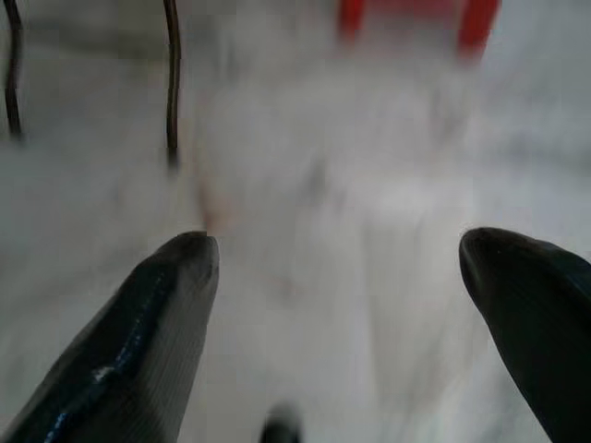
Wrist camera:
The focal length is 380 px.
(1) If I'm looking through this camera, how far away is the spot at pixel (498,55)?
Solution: 841mm
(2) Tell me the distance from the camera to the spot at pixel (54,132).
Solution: 895mm
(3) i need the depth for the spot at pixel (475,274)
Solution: 93mm
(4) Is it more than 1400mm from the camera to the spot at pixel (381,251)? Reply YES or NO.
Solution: NO
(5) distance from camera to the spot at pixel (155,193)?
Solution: 835mm
